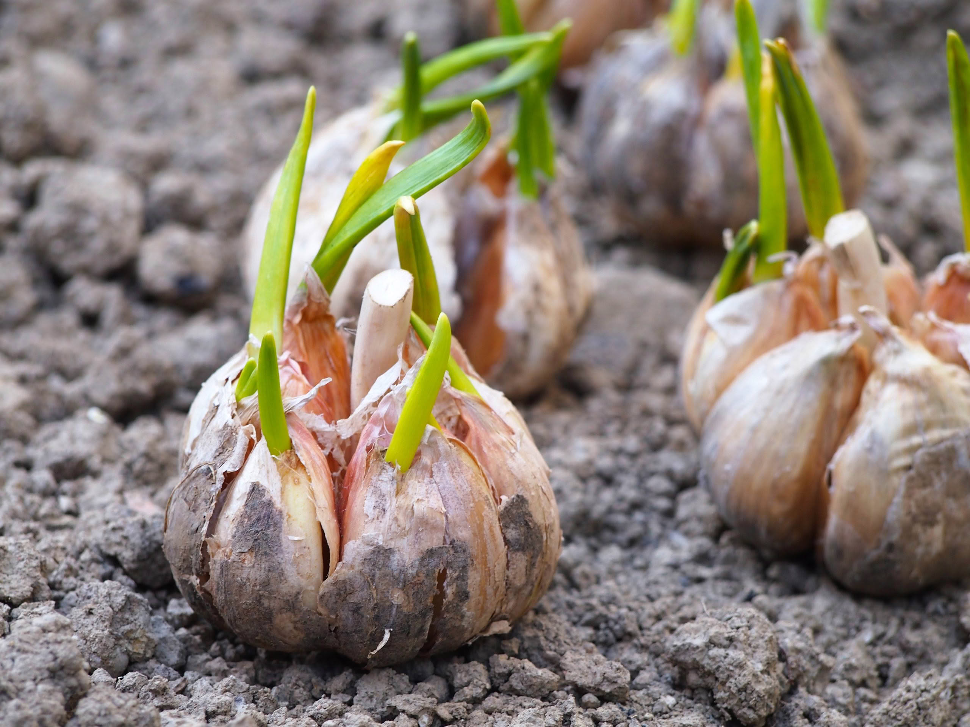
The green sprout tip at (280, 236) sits 227 mm from the camera.
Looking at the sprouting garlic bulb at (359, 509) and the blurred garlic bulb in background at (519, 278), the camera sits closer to the sprouting garlic bulb.
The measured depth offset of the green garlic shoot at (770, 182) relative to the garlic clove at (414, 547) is 42 mm.
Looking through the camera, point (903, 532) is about 244 mm away.
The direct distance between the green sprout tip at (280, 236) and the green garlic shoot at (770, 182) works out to 78 mm.
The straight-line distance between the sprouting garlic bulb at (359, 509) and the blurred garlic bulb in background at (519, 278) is 85 mm.
